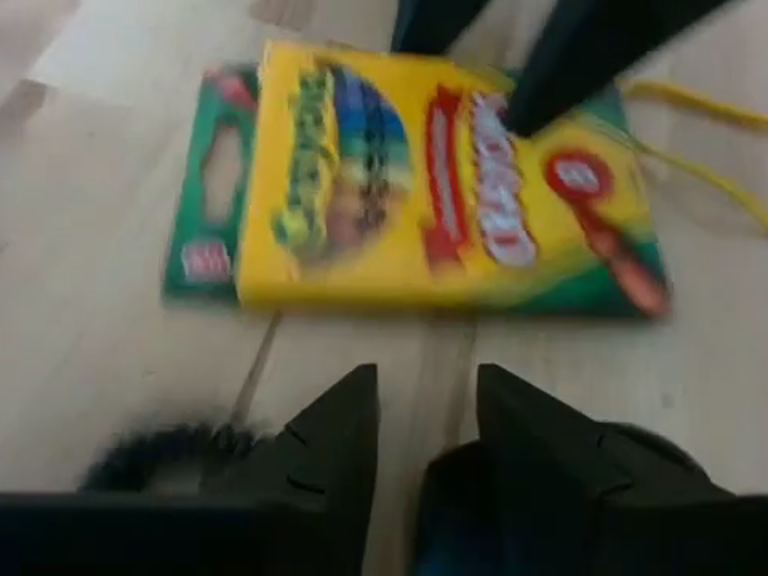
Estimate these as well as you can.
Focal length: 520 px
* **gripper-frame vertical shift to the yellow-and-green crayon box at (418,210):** up by 0.03 m
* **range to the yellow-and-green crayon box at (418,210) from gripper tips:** 0.04 m
